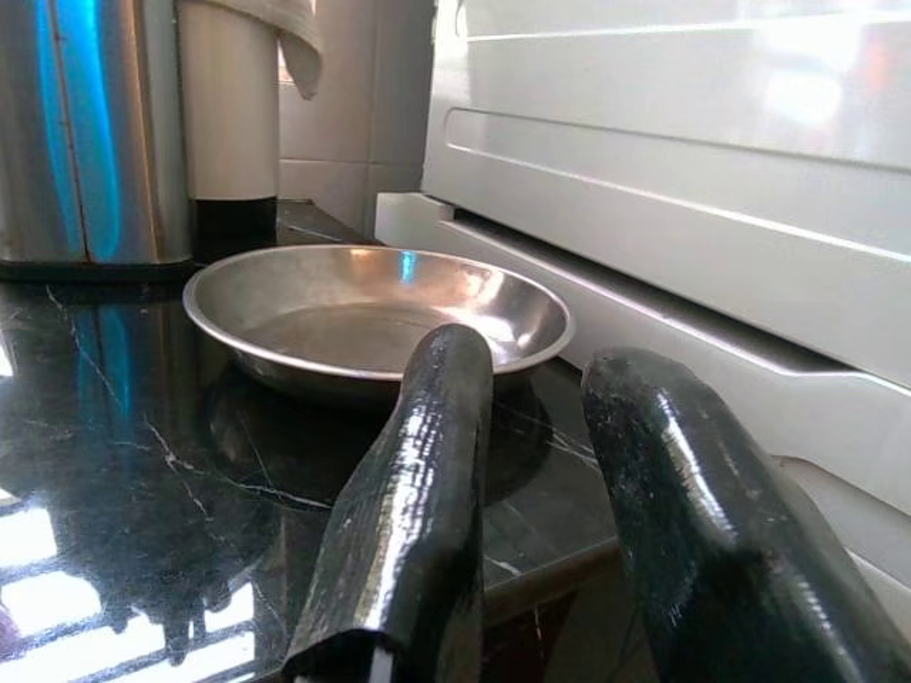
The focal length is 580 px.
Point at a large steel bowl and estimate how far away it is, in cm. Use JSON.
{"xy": [328, 320], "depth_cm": 32.1}
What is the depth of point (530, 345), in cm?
30.4
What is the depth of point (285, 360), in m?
0.209
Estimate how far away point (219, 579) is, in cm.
16.1
